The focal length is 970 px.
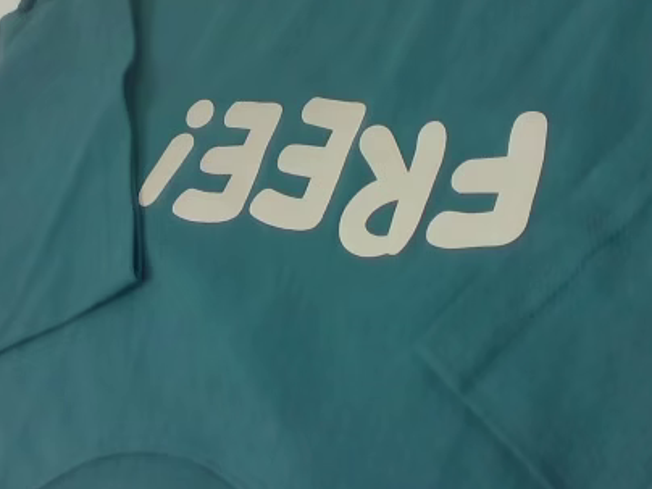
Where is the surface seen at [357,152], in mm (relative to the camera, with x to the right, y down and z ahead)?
(11, -33, 344)

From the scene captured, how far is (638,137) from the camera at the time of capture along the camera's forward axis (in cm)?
28.2

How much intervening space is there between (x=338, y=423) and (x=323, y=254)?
61 millimetres

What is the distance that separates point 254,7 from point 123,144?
0.08 meters

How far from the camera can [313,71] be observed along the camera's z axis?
1.238 feet

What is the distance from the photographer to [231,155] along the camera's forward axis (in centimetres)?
38.2

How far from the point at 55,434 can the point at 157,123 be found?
0.446 ft

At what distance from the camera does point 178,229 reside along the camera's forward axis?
1.242 ft

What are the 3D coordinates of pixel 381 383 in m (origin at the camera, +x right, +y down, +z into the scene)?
(0.017, 0.041, 0.294)

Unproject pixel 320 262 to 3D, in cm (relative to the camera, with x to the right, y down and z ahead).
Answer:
(-0.2, 0.6, 33.0)

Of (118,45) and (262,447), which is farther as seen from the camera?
(118,45)

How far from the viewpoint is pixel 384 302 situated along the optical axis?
0.31 metres

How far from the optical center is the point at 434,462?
272 millimetres

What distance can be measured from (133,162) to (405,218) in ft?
0.49

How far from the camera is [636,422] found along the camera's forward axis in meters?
0.25

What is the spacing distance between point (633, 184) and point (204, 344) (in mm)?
154

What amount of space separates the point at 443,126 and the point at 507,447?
0.372 ft

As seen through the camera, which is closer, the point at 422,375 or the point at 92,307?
the point at 422,375

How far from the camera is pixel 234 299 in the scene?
34.4cm

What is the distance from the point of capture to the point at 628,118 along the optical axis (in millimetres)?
286

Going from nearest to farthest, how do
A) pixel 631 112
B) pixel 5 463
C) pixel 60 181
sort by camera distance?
pixel 631 112 → pixel 5 463 → pixel 60 181

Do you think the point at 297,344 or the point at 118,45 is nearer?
the point at 297,344

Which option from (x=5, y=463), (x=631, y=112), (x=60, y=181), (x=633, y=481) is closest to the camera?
(x=633, y=481)
